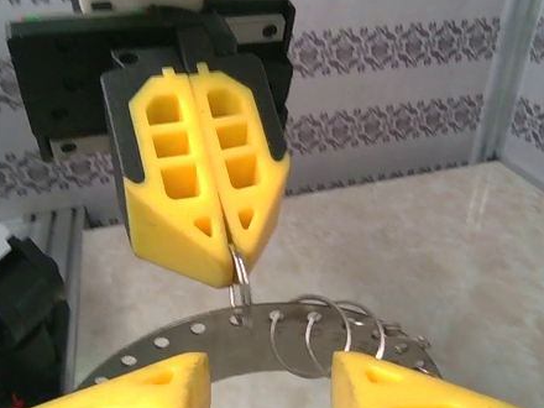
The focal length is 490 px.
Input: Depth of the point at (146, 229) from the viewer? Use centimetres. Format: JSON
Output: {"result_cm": 14.1}
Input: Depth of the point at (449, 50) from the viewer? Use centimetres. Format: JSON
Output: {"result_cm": 80.3}
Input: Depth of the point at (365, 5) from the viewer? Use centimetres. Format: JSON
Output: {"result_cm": 72.1}
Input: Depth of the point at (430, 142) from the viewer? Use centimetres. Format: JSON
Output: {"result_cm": 89.1}
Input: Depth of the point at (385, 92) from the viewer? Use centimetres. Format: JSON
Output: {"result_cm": 80.9}
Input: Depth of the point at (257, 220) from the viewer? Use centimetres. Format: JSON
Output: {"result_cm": 14.1}
